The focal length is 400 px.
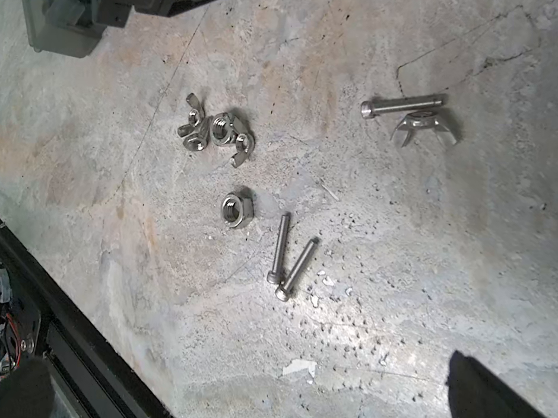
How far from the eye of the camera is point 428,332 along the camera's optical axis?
0.622ft

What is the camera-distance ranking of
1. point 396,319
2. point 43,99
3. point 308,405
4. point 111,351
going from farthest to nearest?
point 43,99 → point 111,351 → point 308,405 → point 396,319

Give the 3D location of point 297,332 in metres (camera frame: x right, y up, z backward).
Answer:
(0.009, -0.060, -0.226)

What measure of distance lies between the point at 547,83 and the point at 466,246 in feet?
0.220

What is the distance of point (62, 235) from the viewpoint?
375 mm

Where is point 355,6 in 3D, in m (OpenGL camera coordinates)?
(0.039, 0.098, -0.201)

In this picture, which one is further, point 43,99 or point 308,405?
point 43,99

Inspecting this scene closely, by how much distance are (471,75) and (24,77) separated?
474mm

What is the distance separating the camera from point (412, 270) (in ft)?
0.629

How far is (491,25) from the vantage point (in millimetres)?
169

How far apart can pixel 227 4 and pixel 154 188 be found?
135 mm

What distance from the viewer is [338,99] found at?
0.684 ft

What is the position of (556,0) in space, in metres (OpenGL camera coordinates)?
(0.106, 0.076, -0.157)

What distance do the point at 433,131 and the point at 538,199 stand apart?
46 millimetres

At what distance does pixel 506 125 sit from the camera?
0.554ft

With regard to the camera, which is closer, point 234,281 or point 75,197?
point 234,281

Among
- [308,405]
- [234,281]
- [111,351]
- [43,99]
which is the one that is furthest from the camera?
[43,99]

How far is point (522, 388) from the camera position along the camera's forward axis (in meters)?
0.172

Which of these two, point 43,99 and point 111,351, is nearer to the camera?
point 111,351

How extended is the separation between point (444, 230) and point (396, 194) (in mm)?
25

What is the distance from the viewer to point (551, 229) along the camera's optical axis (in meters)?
0.163

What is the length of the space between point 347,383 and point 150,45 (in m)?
0.256

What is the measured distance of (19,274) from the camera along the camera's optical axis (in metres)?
0.410
